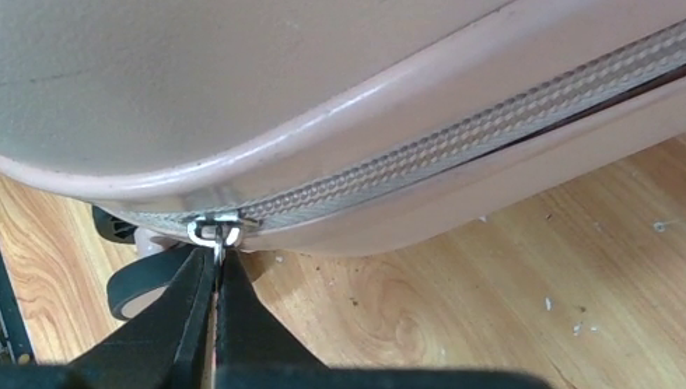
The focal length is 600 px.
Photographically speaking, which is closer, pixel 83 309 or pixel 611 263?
pixel 611 263

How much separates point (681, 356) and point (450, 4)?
151 mm

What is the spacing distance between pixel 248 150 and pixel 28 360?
24.7cm

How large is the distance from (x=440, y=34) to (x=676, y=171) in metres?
0.141

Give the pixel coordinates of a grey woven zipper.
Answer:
[549, 111]

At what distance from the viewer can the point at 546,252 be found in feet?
0.697

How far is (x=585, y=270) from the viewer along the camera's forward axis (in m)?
0.207

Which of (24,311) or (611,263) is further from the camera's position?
(24,311)

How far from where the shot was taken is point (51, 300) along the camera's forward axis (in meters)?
0.287

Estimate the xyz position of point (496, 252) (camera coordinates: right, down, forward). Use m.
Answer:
(0.051, 0.020, 0.218)

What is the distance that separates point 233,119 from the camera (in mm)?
102

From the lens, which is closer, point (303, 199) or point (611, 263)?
point (303, 199)

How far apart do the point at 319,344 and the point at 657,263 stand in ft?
0.374

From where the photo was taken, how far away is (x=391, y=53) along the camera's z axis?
9.7cm

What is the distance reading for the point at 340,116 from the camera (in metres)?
0.104

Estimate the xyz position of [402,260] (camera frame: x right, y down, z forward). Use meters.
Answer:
(0.021, 0.024, 0.229)

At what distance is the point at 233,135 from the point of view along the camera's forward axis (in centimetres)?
10.6

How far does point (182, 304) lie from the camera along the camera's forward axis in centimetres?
10.2
